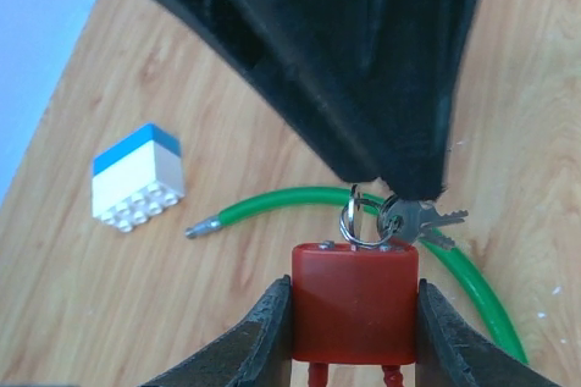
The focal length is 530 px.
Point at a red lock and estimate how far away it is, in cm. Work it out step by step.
Pixel: (355, 283)
Endpoints: (352, 363), (355, 248)
Span in the image = sqrt((355 - 352)**2 + (363 - 248)**2) = 115 px
Real span ~ 3.1 cm
Depth = focal length * real span / span in the image = 530 * 3.1 / 115 = 14.3 cm
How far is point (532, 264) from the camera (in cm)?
27.0
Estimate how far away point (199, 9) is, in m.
0.130
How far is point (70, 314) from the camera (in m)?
0.423
